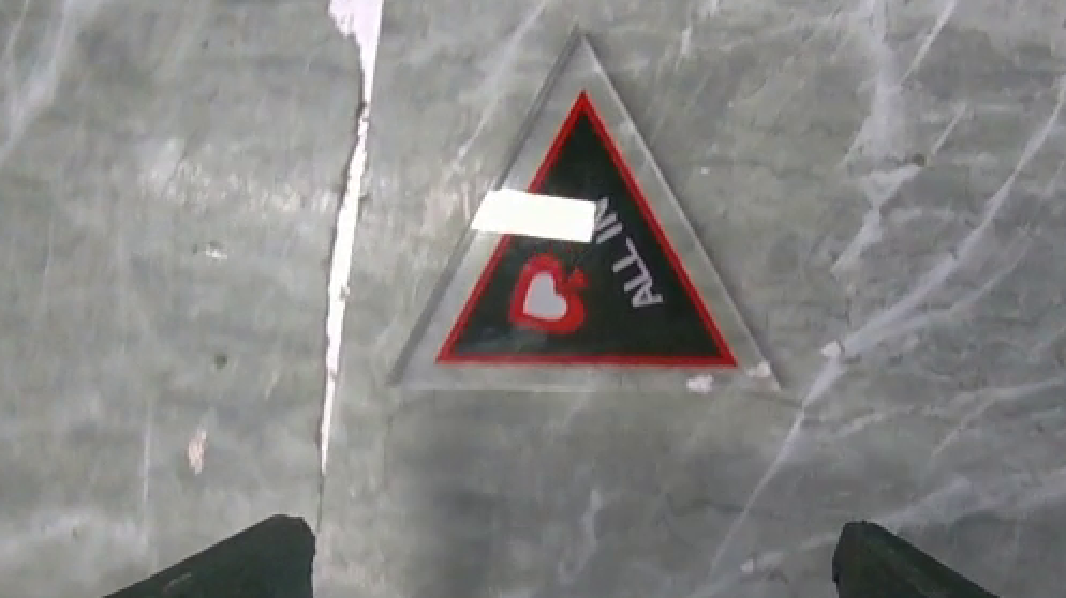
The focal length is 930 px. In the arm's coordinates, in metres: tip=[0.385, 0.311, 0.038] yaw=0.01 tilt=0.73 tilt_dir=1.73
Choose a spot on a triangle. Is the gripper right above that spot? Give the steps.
Triangle: pixel (558, 316)
Spot straight below the gripper: (594, 497)
Gap right in the image ≈ -0.006 m
Gap up in the image ≈ 0.034 m
Image right, in the arm's axes = (cos(yaw), sin(yaw)) = (cos(0.01), sin(0.01)) = (1.000, 0.010)
Image up, in the arm's axes = (-sin(yaw), cos(yaw)) = (-0.010, 1.000)
Move = gap right × image right + gap up × image up = -0.006 × (1.000, 0.010) + 0.034 × (-0.010, 1.000) = (-0.006, 0.034) m
New position = tip + move = (0.385, 0.311) + (-0.006, 0.034) = (0.379, 0.345) m
Length of the move = √((-0.006)² + 0.034²) = 0.035 m
Lined up (within 0.02 m)? 0.035 ≥ 0.02, so no
